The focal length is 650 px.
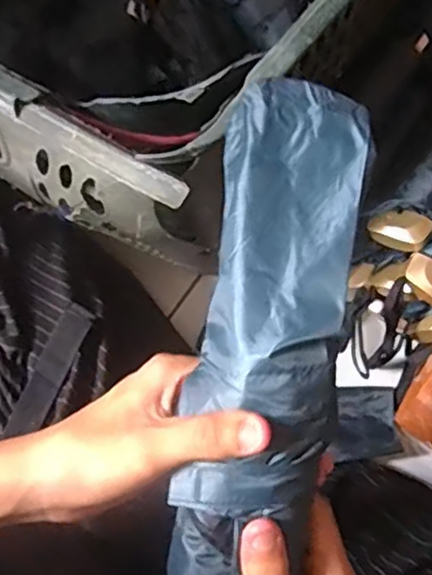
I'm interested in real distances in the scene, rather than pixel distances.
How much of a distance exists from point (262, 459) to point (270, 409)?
0.94 inches

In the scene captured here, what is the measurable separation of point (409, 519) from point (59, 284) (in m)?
0.351

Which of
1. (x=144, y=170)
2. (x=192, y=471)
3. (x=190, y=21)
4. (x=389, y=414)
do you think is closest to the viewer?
(x=192, y=471)

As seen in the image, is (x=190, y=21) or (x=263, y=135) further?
(x=190, y=21)

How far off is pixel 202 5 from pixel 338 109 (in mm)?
280

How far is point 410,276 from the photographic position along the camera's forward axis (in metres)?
0.501

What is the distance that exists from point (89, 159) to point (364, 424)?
1.287 ft

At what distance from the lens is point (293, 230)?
0.290m

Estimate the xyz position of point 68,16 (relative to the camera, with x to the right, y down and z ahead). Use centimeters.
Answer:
(-11.3, -20.9, 51.9)

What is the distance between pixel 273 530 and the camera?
276 millimetres

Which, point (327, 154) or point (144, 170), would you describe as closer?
point (327, 154)

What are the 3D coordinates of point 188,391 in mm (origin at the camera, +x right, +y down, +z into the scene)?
(-12, 48, 296)

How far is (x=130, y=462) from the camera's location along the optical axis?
11.08 inches

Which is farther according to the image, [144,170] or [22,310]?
[22,310]

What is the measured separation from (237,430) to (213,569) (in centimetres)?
7.0

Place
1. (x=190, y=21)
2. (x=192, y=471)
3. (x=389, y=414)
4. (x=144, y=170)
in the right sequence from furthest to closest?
(x=389, y=414) → (x=190, y=21) → (x=144, y=170) → (x=192, y=471)

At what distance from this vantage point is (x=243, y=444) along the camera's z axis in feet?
0.877

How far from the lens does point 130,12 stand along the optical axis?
1.705 feet

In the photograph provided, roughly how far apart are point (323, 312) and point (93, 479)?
125 millimetres

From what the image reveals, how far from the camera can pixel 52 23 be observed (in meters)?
0.517

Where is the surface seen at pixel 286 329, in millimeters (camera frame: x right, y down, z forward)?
(30, 18, 275)

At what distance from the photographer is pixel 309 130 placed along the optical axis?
30.2cm

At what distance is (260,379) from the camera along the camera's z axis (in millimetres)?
274
